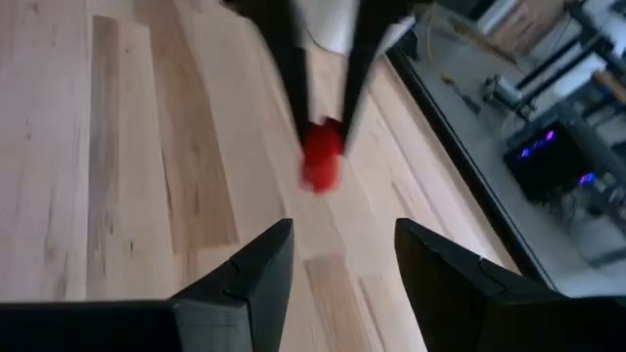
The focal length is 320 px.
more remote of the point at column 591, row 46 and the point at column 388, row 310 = The point at column 591, row 46
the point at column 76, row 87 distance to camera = 9.0 inches
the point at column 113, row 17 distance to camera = 11.3 inches
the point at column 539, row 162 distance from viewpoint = 95.1 inches
